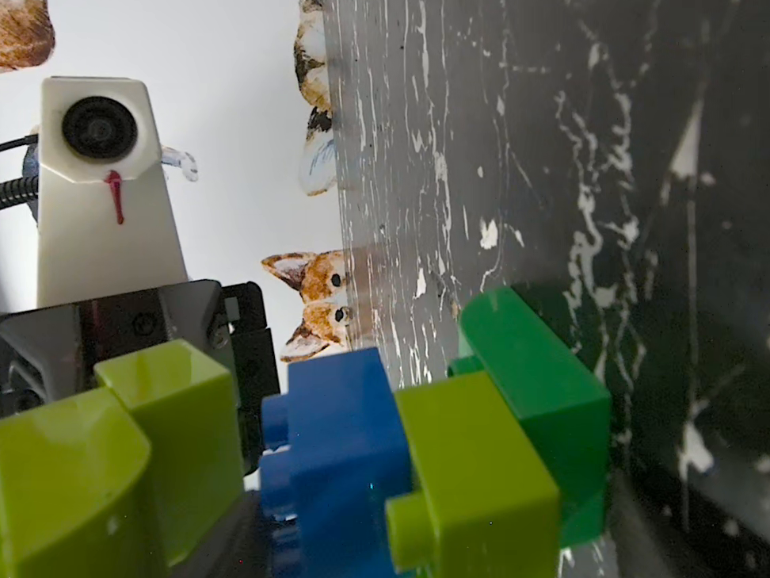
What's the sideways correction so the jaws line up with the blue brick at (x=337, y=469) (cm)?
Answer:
left by 1.7 cm
